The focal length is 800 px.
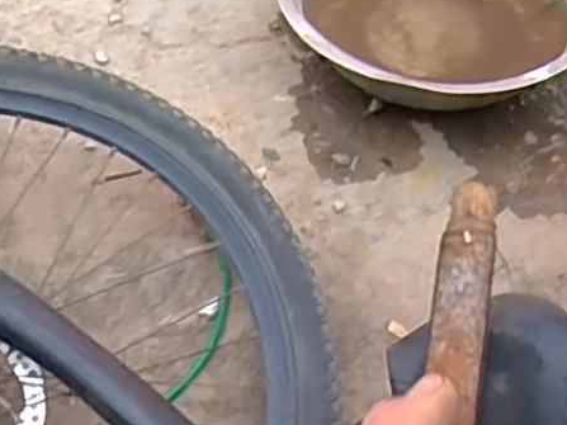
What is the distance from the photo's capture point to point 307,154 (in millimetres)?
907

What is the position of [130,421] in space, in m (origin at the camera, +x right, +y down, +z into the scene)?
(-0.112, 0.153, 0.603)

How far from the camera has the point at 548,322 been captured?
0.255 meters

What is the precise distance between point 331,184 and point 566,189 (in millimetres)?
260

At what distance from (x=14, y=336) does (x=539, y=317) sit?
0.477 metres

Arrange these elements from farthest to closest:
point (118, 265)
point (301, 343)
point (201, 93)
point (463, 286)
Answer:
point (201, 93)
point (118, 265)
point (301, 343)
point (463, 286)

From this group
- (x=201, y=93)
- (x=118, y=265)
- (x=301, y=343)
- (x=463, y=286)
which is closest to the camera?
(x=463, y=286)

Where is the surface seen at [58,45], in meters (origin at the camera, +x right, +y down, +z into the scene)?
(-0.286, -0.214, 1.032)

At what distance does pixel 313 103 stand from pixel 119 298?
1.067 feet

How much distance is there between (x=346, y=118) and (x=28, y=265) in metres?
0.387

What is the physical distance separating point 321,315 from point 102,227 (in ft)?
0.902

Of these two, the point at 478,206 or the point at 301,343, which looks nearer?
the point at 478,206

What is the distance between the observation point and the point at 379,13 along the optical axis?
3.253ft

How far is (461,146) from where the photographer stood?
905mm

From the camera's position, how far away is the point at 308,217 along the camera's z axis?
86.2 centimetres

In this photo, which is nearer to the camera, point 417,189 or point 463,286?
point 463,286

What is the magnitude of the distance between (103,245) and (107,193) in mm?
66

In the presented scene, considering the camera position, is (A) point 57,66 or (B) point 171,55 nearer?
(A) point 57,66

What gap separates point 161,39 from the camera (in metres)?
1.021

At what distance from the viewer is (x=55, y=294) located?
81.5cm

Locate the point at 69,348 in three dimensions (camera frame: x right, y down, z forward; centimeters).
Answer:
(-16.3, 10.3, 62.8)

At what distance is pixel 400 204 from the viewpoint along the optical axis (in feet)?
2.844

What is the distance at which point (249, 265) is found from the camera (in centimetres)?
72.9
